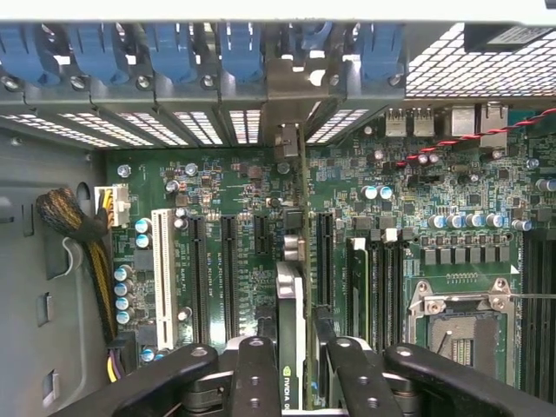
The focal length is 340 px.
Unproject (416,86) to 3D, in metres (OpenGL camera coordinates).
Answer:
(0.069, 0.062, -0.167)

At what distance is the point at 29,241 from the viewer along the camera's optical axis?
5.82 inches

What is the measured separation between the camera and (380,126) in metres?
0.214

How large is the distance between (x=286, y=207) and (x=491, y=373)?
184mm

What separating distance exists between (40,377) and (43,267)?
0.162 ft

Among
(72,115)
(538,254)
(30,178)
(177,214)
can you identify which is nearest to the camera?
(72,115)

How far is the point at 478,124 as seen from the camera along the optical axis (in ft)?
0.654

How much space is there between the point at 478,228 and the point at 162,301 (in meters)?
0.211

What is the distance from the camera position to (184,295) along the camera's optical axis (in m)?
0.218

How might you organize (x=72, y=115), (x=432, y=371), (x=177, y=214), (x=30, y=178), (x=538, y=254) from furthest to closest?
(x=538, y=254) > (x=177, y=214) > (x=30, y=178) > (x=72, y=115) > (x=432, y=371)

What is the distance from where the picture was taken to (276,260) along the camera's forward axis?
22.2 centimetres

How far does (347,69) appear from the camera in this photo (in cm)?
11.1

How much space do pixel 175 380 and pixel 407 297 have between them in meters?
0.183

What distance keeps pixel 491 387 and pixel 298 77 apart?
10.1 cm

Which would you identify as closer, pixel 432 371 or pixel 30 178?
pixel 432 371

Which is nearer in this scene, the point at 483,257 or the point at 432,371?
the point at 432,371

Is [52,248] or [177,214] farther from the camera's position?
[177,214]

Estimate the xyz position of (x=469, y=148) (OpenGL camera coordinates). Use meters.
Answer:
(0.129, 0.043, -0.227)

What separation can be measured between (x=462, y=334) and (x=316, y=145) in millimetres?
162

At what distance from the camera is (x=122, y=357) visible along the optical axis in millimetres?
196

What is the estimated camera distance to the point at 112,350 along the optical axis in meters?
0.196

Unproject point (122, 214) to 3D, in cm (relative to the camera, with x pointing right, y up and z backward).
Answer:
(-9.2, -0.1, -20.1)

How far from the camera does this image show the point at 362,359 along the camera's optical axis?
96mm
